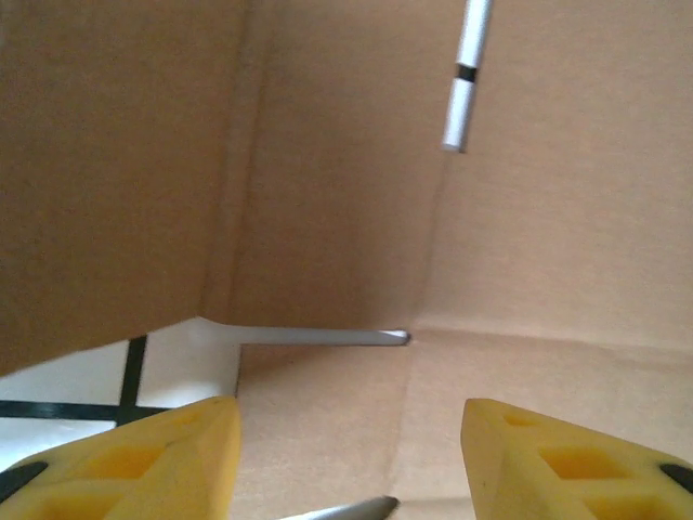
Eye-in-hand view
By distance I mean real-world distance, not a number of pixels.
Question: how far is it the spot at column 117, row 363 to the spot at column 544, row 141
Answer: roughly 12.8 cm

Question: What's the spatial distance between the spot at column 408, row 397 and the spot at column 206, row 378?
Answer: roughly 5.6 cm

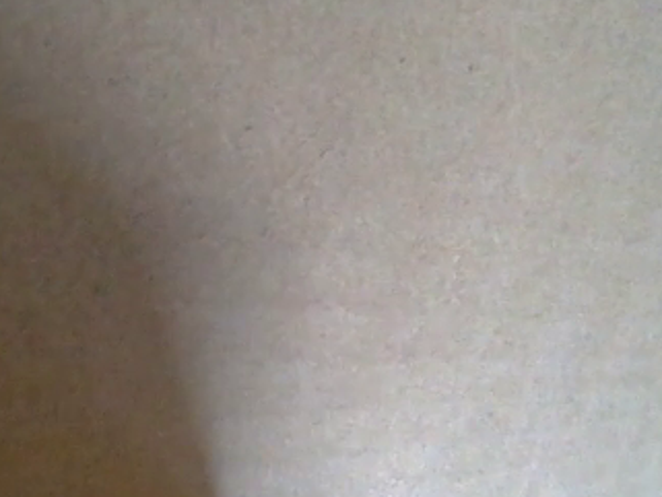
Question: how far is it the spot at column 491, row 275 to the spot at column 256, row 454
Answer: roughly 4.8 cm

Question: What's the spatial distance between the spot at column 609, row 289 and the spot at column 318, row 104?
Answer: roughly 8.3 cm

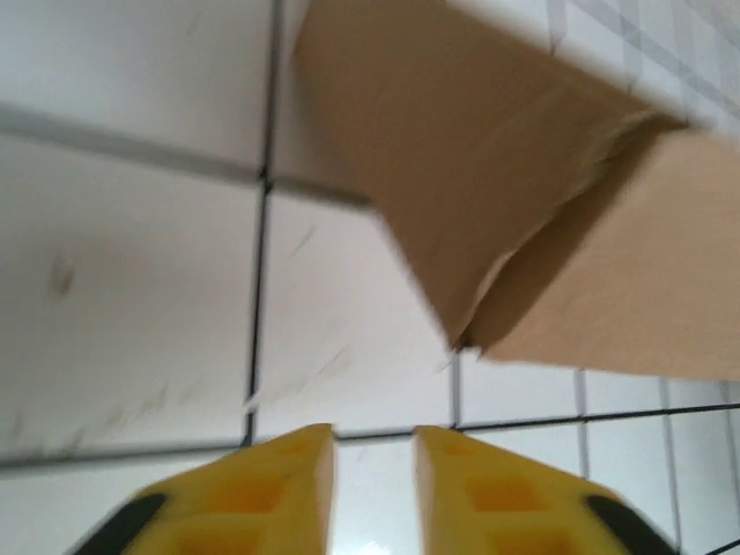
Question: how far is it the spot at column 615, row 67 to the spot at column 657, row 93
Answer: roughly 6.4 cm

Question: What's the spatial distance between the spot at column 656, row 479 and the spot at column 68, row 60?
Answer: roughly 38.2 cm

